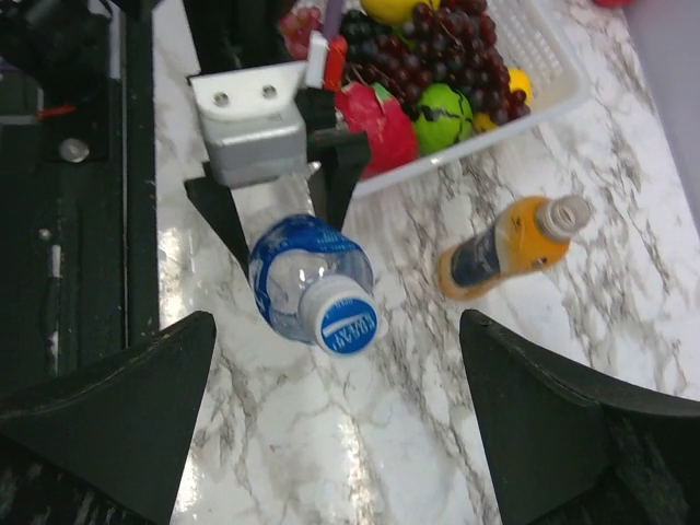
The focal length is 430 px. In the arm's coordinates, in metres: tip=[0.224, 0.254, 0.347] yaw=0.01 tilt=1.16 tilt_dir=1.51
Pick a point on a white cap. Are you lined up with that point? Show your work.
White cap: at (339, 312)
Where the gripper would land if lowered straight down: (328, 331)
Offset right in the picture: about 0.005 m
Offset up in the picture: about 0.008 m
Picture right, in the arm's axes = (cos(yaw), sin(yaw)) = (cos(0.01), sin(0.01)) = (1.000, 0.010)
Picture up, in the arm's axes = (-sin(yaw), cos(yaw)) = (-0.010, 1.000)
Move = offset right * picture right + offset up * picture up = 0.005 * (1.000, 0.010) + 0.008 * (-0.010, 1.000) = (0.005, 0.008) m
Goal = tip + move = (0.224, 0.254) + (0.005, 0.008) = (0.229, 0.262) m
Distance to move = sqrt(0.005^2 + 0.008^2) = 0.009 m
Lined up (within 0.02 m)? 0.009 < 0.02, so yes
